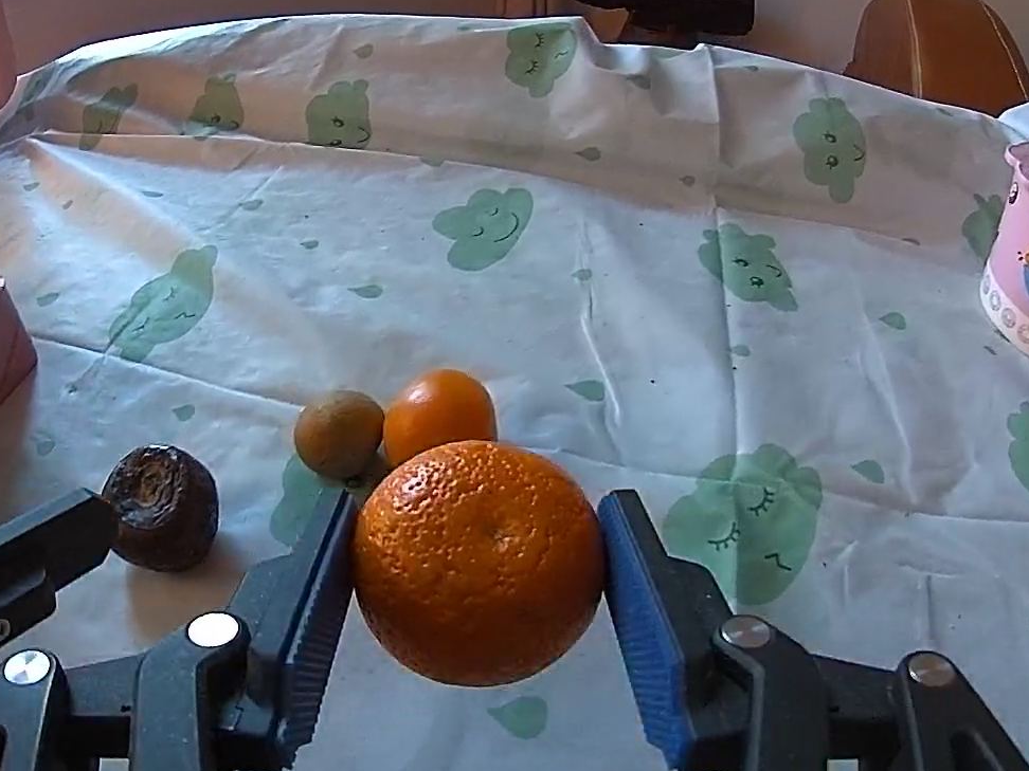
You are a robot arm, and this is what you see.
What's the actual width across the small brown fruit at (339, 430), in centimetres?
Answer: 2.6 centimetres or so.
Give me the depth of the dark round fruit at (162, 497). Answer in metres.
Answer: The depth is 0.162 metres.
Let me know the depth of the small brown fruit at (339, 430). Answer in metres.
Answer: I'd estimate 0.185 metres.
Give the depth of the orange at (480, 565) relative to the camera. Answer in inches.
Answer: Estimated at 3.9 inches.
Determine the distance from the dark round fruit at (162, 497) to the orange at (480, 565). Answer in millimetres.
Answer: The distance is about 108 millimetres.
